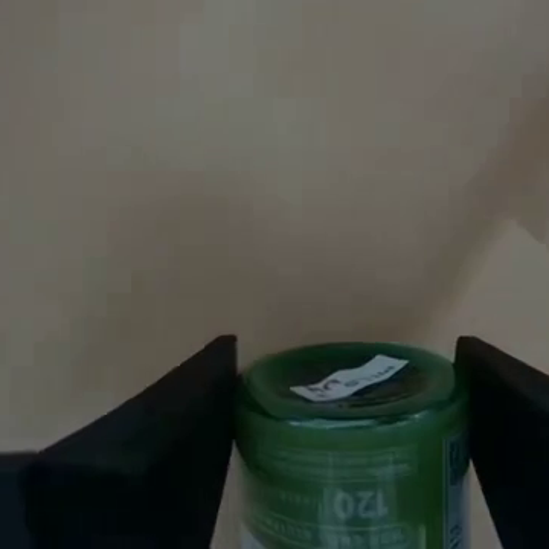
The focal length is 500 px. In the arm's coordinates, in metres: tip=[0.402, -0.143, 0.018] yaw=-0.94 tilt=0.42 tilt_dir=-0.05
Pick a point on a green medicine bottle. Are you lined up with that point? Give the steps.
Green medicine bottle: at (346, 443)
Where the gripper would land: (350, 365)
Error right in the picture ≈ -0.012 m
Error up in the picture ≈ -0.006 m
Picture right, in the arm's axes = (cos(yaw), sin(yaw)) = (cos(-0.94), sin(-0.94)) = (0.590, -0.808)
Picture up, in the arm's axes = (-sin(yaw), cos(yaw)) = (0.808, 0.590)
Move = error right · picture right + error up · picture up = -0.012 · (0.590, -0.808) + (-0.006) · (0.808, 0.590) = (-0.012, 0.006) m
Target = tip + move = (0.402, -0.143) + (-0.012, 0.006) = (0.390, -0.137) m
Distance to move = √((-0.012)² + 0.006²) = 0.013 m
Lined up (within 0.02 m)? 0.013 < 0.02, so yes
